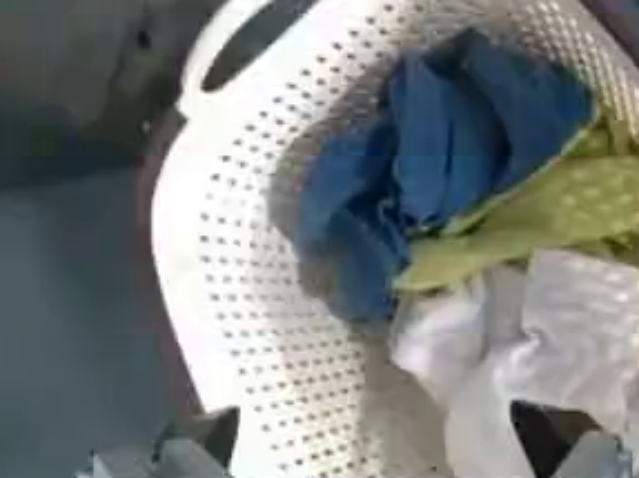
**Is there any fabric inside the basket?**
Yes, there is fabric inside the basket.

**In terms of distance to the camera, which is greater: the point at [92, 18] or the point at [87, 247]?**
the point at [87, 247]

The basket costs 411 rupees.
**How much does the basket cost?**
The basket costs 411 rupees.

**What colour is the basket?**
white

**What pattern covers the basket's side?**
rows of small holes

